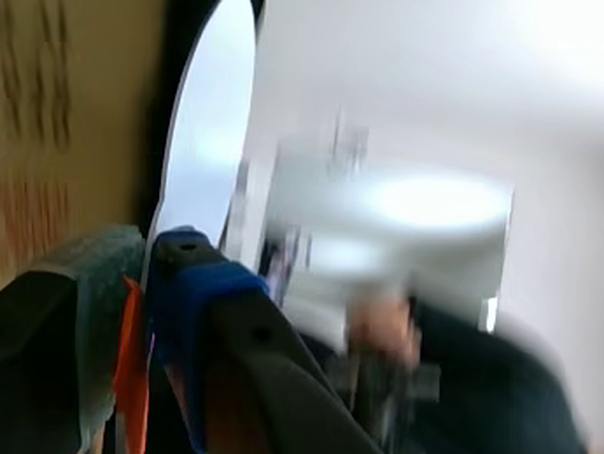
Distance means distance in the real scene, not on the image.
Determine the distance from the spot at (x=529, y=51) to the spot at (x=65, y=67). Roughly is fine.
roughly 2.0 metres
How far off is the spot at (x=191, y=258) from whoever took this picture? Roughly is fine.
roughly 0.1 metres
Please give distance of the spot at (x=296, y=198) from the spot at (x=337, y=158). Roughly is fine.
roughly 0.2 metres
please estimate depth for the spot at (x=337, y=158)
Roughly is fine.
roughly 2.6 metres
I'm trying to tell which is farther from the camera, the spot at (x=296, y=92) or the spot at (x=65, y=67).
the spot at (x=296, y=92)
